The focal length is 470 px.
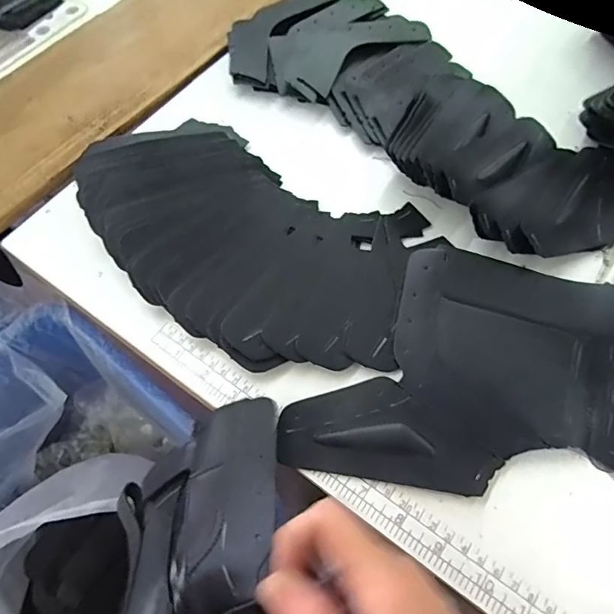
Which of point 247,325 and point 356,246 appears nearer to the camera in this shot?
point 247,325

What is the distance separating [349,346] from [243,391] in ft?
0.256

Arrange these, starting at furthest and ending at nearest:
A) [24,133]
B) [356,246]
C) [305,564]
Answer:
[24,133], [356,246], [305,564]

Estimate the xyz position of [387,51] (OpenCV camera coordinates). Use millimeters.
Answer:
(80, -255, 468)

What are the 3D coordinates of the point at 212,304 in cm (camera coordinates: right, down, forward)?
(-6.6, -0.2, 32.8)

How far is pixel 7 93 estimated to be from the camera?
473 mm

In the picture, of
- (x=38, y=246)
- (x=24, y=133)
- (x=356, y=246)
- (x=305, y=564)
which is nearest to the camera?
(x=305, y=564)

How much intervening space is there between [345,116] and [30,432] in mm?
456

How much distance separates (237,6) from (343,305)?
399 mm

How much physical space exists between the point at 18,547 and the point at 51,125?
436mm

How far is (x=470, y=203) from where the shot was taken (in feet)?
1.139

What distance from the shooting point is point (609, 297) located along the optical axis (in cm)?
31.1

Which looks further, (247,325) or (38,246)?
(38,246)

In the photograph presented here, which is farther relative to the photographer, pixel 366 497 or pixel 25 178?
pixel 25 178

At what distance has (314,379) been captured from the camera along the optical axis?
318 mm

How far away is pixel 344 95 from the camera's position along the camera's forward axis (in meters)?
0.435

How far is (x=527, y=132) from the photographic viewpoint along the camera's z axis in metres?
0.399

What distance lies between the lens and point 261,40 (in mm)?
469

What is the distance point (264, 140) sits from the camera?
0.429 m

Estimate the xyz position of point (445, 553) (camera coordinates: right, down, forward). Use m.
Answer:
(0.079, 0.141, 0.267)

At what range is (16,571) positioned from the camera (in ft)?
1.737

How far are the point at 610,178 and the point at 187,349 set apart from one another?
1.177 feet

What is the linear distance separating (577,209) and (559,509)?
21.9 centimetres
